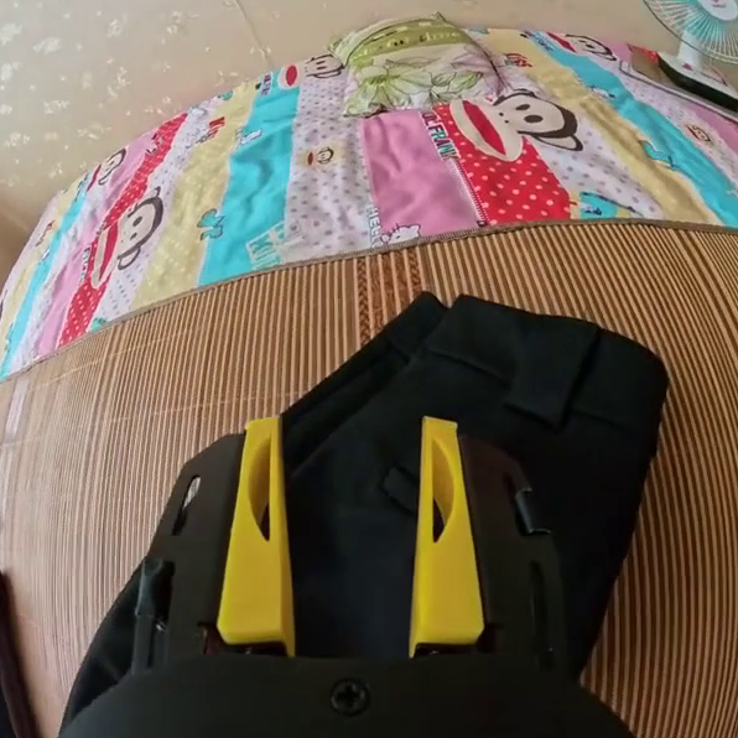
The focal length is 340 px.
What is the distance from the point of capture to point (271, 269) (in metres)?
0.377

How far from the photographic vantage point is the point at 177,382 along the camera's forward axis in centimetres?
33.8

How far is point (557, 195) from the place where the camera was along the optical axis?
0.348 meters

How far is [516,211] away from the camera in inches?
13.86

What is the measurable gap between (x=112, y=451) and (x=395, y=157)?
1.726 ft

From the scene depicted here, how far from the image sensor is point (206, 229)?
45.7cm

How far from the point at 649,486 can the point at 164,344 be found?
50.0cm

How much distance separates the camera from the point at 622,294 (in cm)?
27.5

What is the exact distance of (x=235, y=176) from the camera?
1.678ft

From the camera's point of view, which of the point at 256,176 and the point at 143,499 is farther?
the point at 256,176

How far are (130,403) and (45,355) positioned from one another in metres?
0.337

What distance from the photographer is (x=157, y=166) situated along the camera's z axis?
2.119 ft

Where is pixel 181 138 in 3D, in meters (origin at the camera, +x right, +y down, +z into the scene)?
(-0.444, -0.594, 0.689)

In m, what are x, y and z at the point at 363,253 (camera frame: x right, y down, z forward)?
(-0.005, -0.124, 0.363)

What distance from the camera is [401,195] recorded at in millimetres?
404

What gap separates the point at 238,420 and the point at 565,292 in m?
0.322

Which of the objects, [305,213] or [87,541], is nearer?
[87,541]

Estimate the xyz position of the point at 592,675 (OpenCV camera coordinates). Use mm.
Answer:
(168, 206, 150)

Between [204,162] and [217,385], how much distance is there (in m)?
0.516

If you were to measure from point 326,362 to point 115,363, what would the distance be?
30.1cm

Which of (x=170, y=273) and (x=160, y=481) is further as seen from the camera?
(x=170, y=273)
